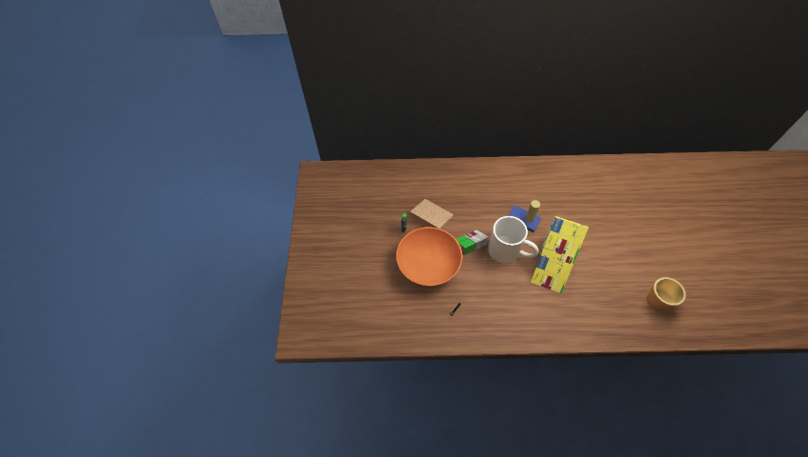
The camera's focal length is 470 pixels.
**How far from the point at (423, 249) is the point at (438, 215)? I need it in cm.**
9.8 cm.

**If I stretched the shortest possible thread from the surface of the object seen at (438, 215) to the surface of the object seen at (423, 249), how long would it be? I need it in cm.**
1.6 cm.

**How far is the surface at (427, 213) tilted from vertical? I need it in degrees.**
71 degrees.

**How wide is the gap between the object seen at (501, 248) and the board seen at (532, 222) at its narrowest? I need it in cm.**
3.9 cm.

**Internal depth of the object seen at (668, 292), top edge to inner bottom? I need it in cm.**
4.9 cm.

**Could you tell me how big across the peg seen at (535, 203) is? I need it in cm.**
2.1 cm.

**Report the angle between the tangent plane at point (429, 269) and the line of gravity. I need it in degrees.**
90 degrees.

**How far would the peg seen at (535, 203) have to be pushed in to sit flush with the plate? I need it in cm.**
6.3 cm.

